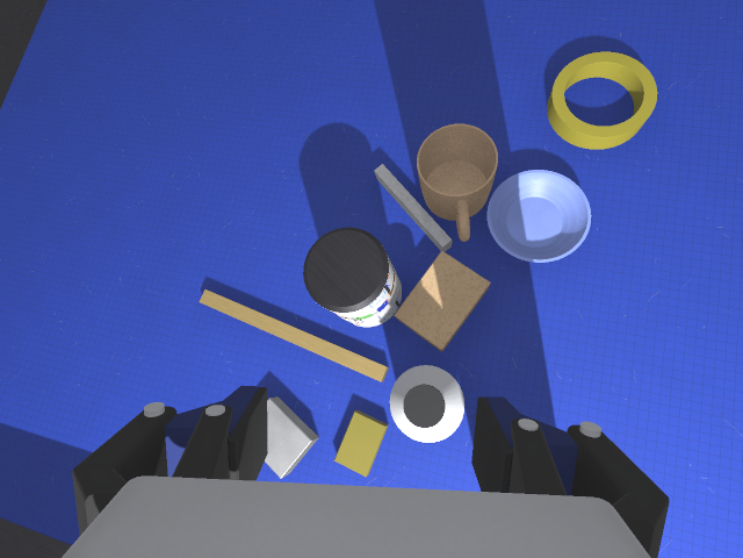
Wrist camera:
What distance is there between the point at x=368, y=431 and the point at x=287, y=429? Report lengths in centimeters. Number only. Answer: 8
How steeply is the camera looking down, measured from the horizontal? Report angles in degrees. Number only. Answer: 73
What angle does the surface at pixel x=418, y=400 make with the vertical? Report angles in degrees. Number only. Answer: 90
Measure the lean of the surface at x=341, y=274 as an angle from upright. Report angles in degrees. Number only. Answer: 90
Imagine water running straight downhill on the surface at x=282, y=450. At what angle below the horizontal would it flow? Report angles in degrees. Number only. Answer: 0
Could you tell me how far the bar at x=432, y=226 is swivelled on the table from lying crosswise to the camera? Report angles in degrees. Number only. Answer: 52
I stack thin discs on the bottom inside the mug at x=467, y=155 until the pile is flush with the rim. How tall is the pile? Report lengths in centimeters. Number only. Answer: 6
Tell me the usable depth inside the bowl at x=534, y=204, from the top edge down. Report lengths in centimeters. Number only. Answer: 2
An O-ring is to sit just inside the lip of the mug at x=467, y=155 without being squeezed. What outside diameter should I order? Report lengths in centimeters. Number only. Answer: 7
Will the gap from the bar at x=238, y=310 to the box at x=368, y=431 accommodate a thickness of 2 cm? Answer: Yes
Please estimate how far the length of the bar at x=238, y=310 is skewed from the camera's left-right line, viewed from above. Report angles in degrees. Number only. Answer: 23
